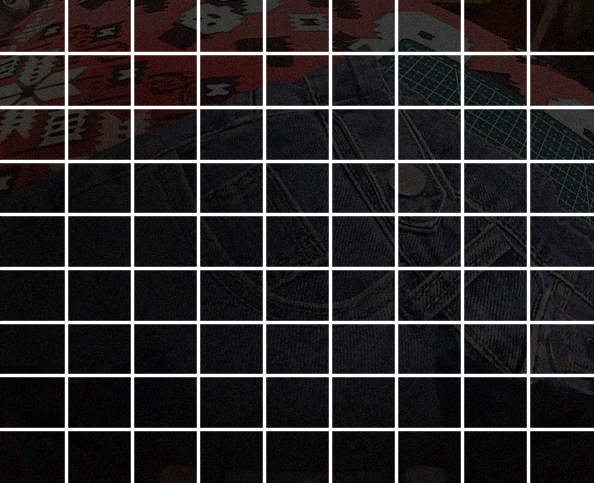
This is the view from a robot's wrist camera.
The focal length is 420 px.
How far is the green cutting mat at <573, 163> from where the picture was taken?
21.0cm
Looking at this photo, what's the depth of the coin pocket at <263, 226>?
17.4cm
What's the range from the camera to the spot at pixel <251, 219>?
17.5cm
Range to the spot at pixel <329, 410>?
14.2cm
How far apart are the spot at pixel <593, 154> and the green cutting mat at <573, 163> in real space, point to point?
2.2cm
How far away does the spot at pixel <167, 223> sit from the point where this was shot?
17.4cm
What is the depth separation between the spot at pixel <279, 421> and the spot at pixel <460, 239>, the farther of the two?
3.1cm
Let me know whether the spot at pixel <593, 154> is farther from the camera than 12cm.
yes
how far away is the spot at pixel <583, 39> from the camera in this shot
107.7cm
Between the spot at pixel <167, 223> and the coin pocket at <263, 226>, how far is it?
4.1cm
